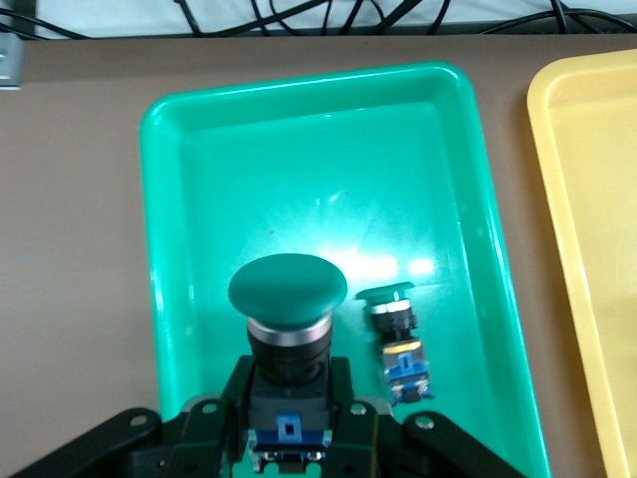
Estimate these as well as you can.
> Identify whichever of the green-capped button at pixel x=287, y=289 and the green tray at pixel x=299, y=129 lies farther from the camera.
The green tray is deeper.
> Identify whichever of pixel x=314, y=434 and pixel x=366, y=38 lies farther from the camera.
Pixel x=366, y=38 is deeper.
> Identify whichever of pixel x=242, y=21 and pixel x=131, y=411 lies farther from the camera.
Pixel x=242, y=21 is deeper.
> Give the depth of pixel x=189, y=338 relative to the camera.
I'd estimate 28.2 centimetres.
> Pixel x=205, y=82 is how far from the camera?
It's roughly 31.7 centimetres from the lens.
